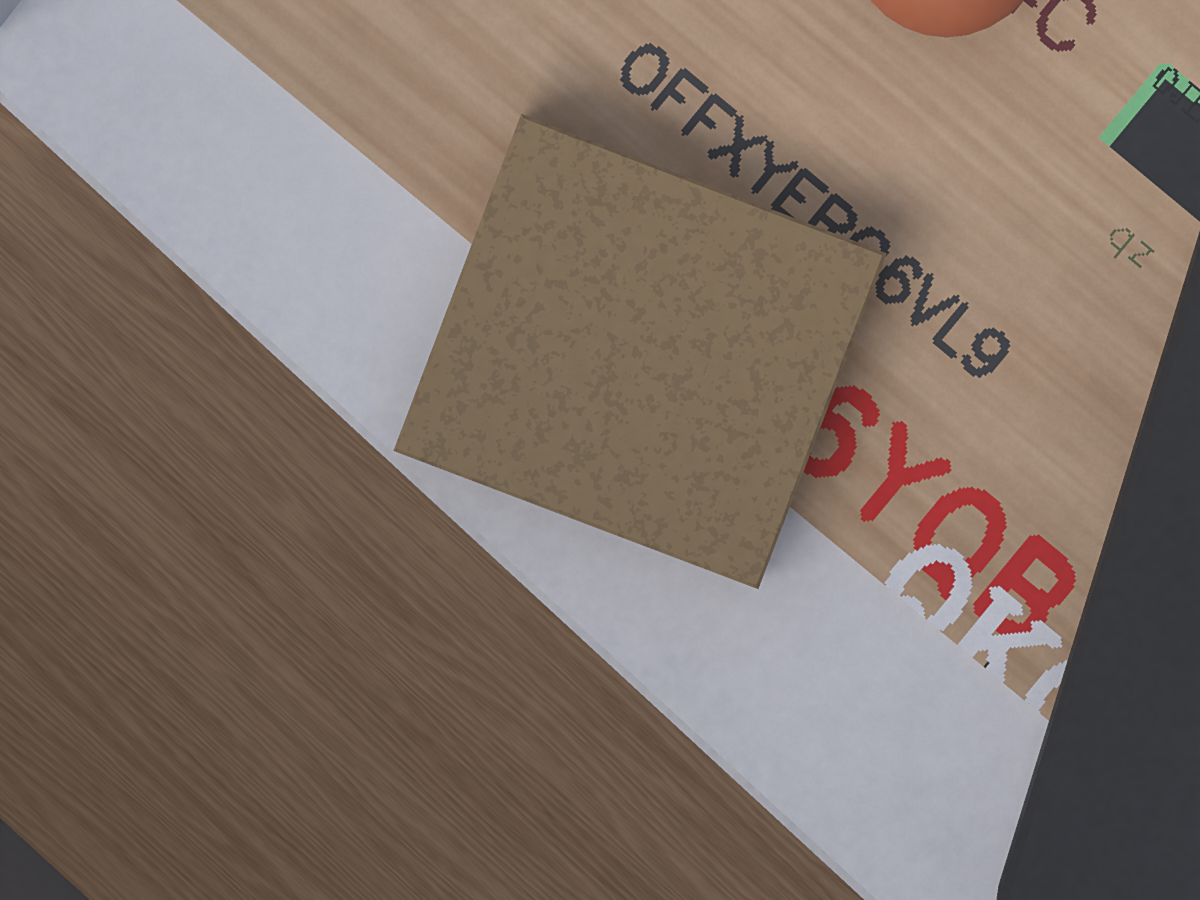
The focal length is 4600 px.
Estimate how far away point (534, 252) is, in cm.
100.9
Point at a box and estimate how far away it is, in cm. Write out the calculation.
Location: (639, 351)
Opposite edges: (457, 282), (821, 421)
Apparent span = √((821 − 457)² + (421 − 282)²) = 390 px
Real span ≈ 8.6 cm
Distance from the camera = focal length × real span ÷ apparent span = 4600 × 8.6 ÷ 390 = 101.4 cm
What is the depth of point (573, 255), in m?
1.01
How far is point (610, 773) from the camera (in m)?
1.88
